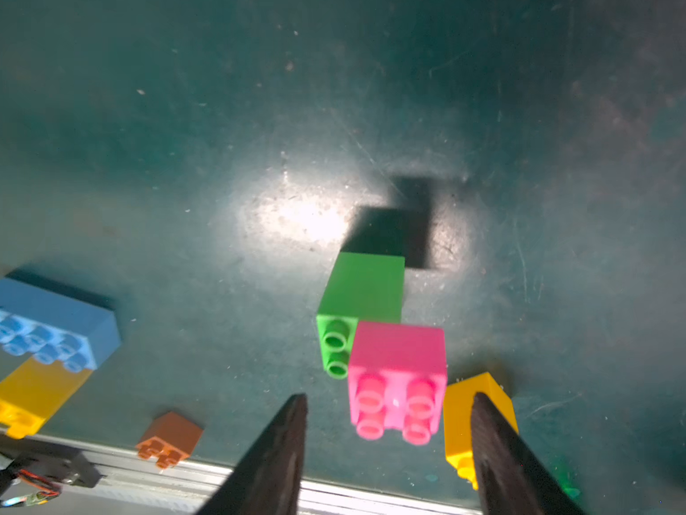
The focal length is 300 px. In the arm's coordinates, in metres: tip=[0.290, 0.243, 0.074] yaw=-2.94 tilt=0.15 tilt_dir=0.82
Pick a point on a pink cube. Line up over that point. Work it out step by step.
Pink cube: pixel (397, 378)
Spot straight below the gripper: (383, 404)
Gap right in the picture ≈ 0.004 m
Gap up in the picture ≈ 0.008 m
Picture right, in the arm's axes = (cos(yaw), sin(yaw)) = (cos(-2.94), sin(-2.94)) = (-0.980, -0.200)
Picture up, in the arm's axes = (-sin(yaw), cos(yaw)) = (0.200, -0.980)
Move = gap right × picture right + gap up × picture up = 0.004 × (-0.980, -0.200) + 0.008 × (0.200, -0.980) = (-0.002, -0.009) m
Goal = tip + move = (0.290, 0.243) + (-0.002, -0.009) = (0.288, 0.234) m
Distance to move = √((-0.002)² + (-0.009)²) = 0.009 m
Lined up to begin with (within 0.02 m)? 0.009 < 0.02, so yes
